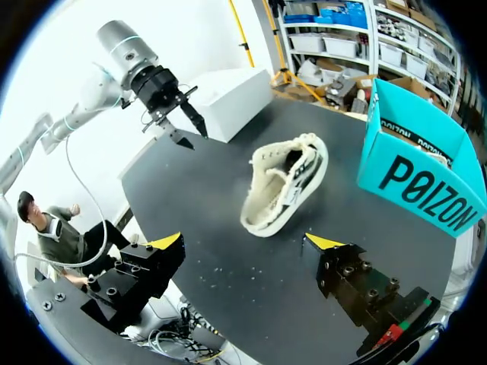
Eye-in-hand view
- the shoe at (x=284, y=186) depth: 26.1 cm
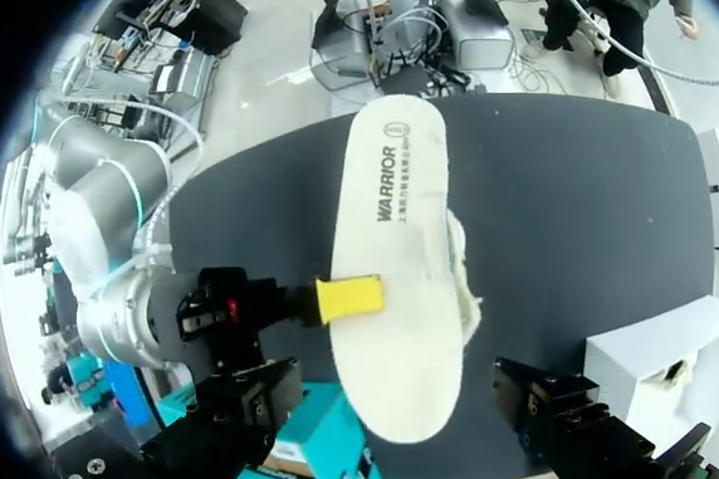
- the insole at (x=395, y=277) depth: 16.1 cm
